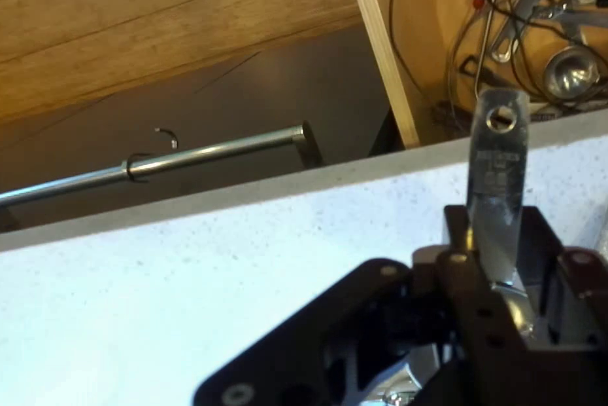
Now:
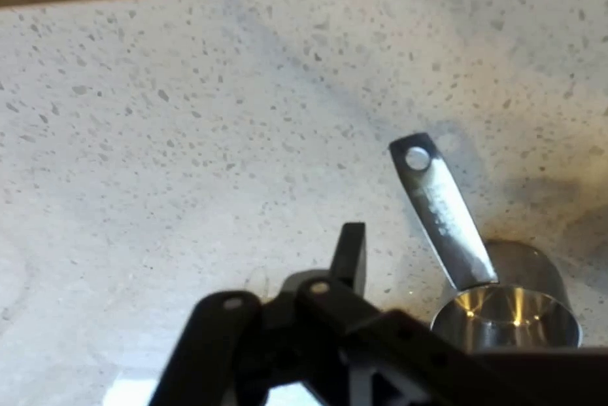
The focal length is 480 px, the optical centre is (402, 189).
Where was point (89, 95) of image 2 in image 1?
[192, 262]
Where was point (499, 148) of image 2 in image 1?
hidden
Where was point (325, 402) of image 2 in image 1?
on the gripper
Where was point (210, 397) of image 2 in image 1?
on the gripper
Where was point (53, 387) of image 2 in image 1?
out of view
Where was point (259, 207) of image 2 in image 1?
hidden
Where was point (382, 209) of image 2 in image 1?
hidden
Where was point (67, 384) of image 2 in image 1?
out of view
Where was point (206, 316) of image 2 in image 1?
on the gripper
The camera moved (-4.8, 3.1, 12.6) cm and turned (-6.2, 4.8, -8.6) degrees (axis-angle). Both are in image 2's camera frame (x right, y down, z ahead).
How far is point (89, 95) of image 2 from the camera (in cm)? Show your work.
Same point in image 1: (192, 262)
Lens distortion: small
Corrected for the turn = (192, 262) rotated by (6.2, -4.8, 8.6) degrees = (139, 175)
Disparity in y = 175 - 95 = 80 px
Pixels from centre = 175 - 189 = -14 px
Depth = (focal length * move down - pixels from centre * move ahead) / disparity = (480 * 3.1 - (-14) * 12.6) / 80 = (1488 - (-176.4)) / 80 = 1664.4 / 80 = 20.8 cm
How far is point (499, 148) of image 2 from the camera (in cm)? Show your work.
Same point in image 1: hidden, so can't triangulate
Estimated depth ≈ 19.0 cm
